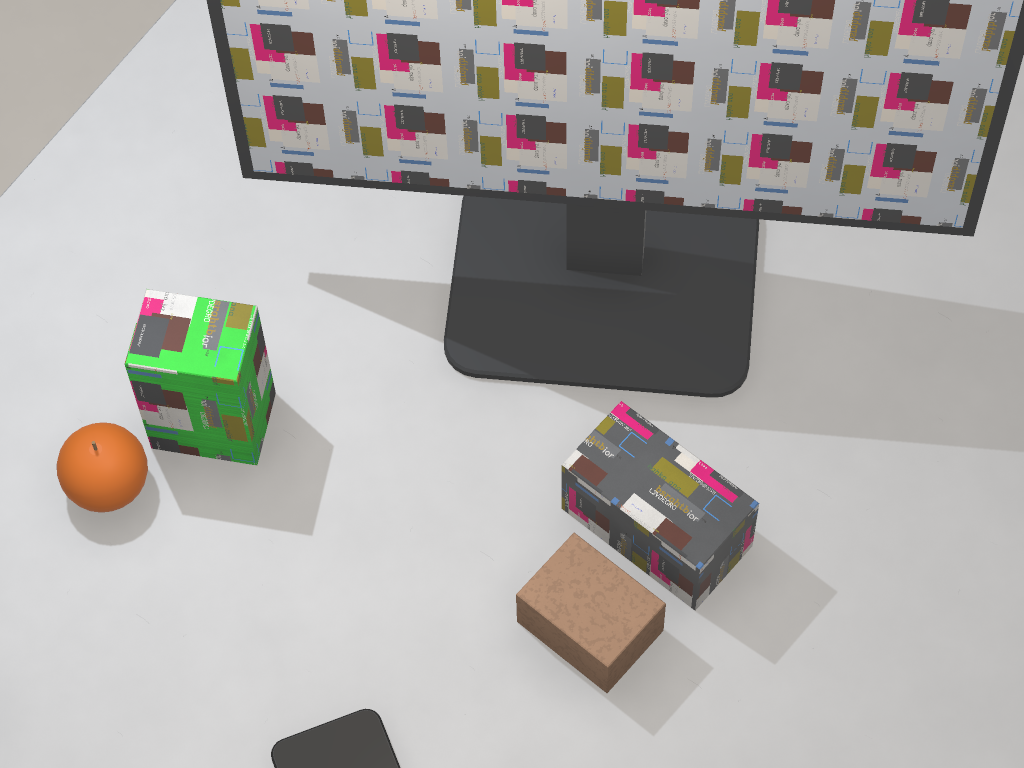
What's the distance to the box at pixel 201,376 from the camera position? Use meters. A rough figure will do. Reply in plain English.
Answer:
Somewhere near 1.7 m.
Please estimate how far the box at pixel 201,376 lies from the monitor at pixel 624,149. Use meters. A rough figure will do. Reply in plain English.
Answer:
Approximately 0.3 m.
What's the camera depth reading for the spot at pixel 645,470? Use meters. A rough figure will do. Reply in plain English.
Answer:
Around 1.7 m.
Please estimate how far the spot at pixel 516,607 lies from the spot at pixel 978,715. Use meters. A rough figure will do. Reply in plain English.
Answer:
~0.3 m
Not the pixel distance, the real one: how far is the spot at pixel 873,108 from the spot at pixel 580,182? Use meters. A rough figure will do. Reply in plain English.
Answer:
~0.2 m
Could you check which is nearer to the camera, the spot at pixel 70,75 or the monitor at pixel 624,149? Reply in plain English.
Answer:
The monitor at pixel 624,149, it seems.
Depth to the spot at pixel 580,182, please. Use meters. A rough figure will do. Reply in plain English.
Answer:
Maybe 1.8 m.
